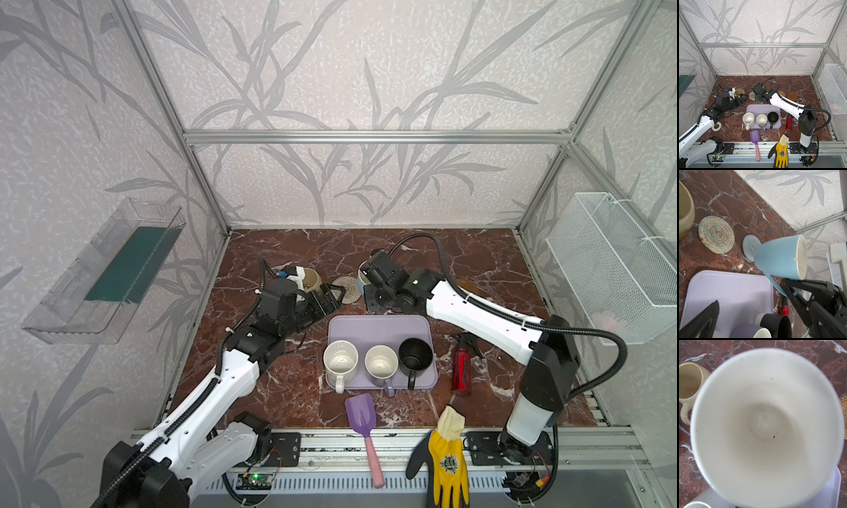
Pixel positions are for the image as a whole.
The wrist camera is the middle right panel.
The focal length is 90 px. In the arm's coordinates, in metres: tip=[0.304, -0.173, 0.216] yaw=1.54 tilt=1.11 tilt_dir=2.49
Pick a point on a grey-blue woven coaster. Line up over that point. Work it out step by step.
Grey-blue woven coaster: at (750, 243)
Where the gripper would land: (696, 298)
Error right in the image ~ 0.147 m
Error up in the image ~ 0.180 m
Image right, in the arm's axes = (cos(yaw), sin(yaw)) = (cos(1.54), sin(1.54)) = (0.031, 1.000)
Image up, in the arm's axes = (-sin(yaw), cos(yaw)) = (-1.000, 0.031)
Move = error right * image right + error up * image up = 0.147 * (0.031, 1.000) + 0.180 * (-1.000, 0.031) = (-0.175, 0.153) m
Goal = tip + move = (0.304, -0.173) + (-0.175, 0.153) = (0.129, -0.020) m
Length of the move = sqrt((-0.175)**2 + 0.153**2) = 0.232 m
Lined up before moving (within 0.02 m)? 0.232 >= 0.02, so no
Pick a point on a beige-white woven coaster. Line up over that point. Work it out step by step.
Beige-white woven coaster: at (716, 234)
Where the gripper would land: (696, 298)
Error right in the image ~ 0.016 m
Error up in the image ~ 0.162 m
Image right, in the arm's axes = (cos(yaw), sin(yaw)) = (cos(1.54), sin(1.54)) = (0.031, 1.000)
Image up, in the arm's axes = (-sin(yaw), cos(yaw)) = (-1.000, 0.031)
Move = error right * image right + error up * image up = 0.016 * (0.031, 1.000) + 0.162 * (-1.000, 0.031) = (-0.162, 0.021) m
Goal = tip + move = (0.304, -0.173) + (-0.162, 0.021) = (0.142, -0.152) m
Length of the move = sqrt((-0.162)**2 + 0.021**2) = 0.163 m
Lined up before moving (within 0.02 m)? 0.163 >= 0.02, so no
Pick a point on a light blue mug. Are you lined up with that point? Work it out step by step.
Light blue mug: at (780, 257)
Where the gripper would land: (696, 298)
Error right in the image ~ 0.063 m
Error up in the image ~ 0.068 m
Image right, in the arm's axes = (cos(yaw), sin(yaw)) = (cos(1.54), sin(1.54)) = (0.031, 1.000)
Image up, in the arm's axes = (-sin(yaw), cos(yaw)) = (-1.000, 0.031)
Move = error right * image right + error up * image up = 0.063 * (0.031, 1.000) + 0.068 * (-1.000, 0.031) = (-0.066, 0.065) m
Goal = tip + move = (0.304, -0.173) + (-0.066, 0.065) = (0.238, -0.108) m
Length of the move = sqrt((-0.066)**2 + 0.065**2) = 0.093 m
Lined up (within 0.02 m)? 0.093 >= 0.02, so no
